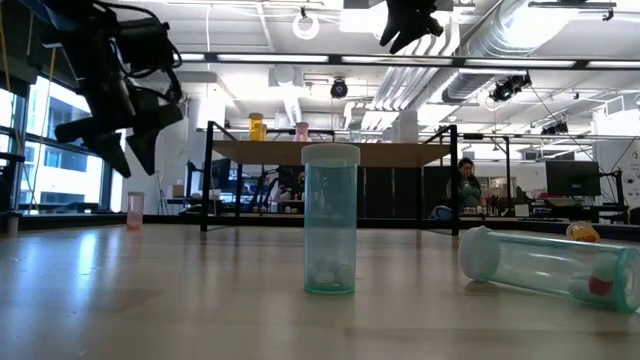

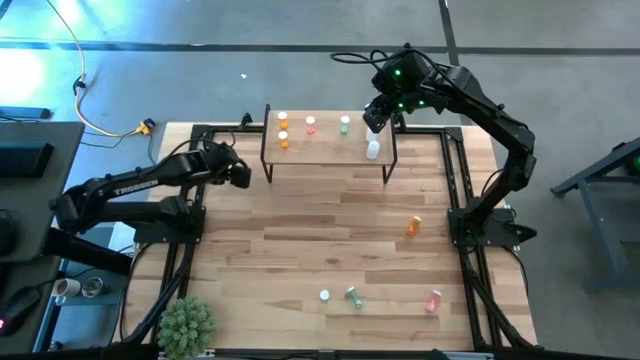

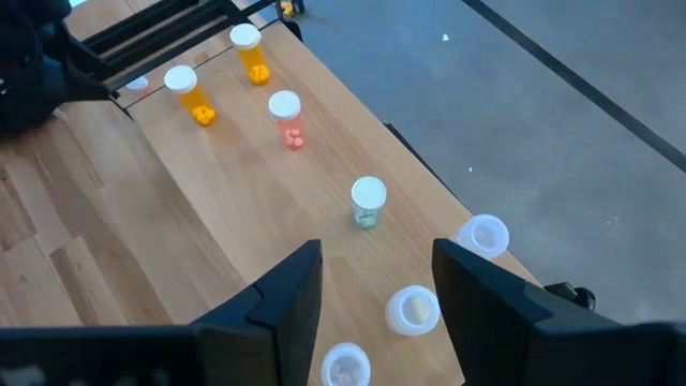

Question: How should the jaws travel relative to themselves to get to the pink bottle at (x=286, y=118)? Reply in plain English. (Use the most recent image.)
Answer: Move 6.4 cm to the left, 1.2 cm up and 19.8 cm forward.

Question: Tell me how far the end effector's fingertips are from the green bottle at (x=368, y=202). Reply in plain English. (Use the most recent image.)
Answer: Around 15.0 cm to the green bottle at (x=368, y=202).

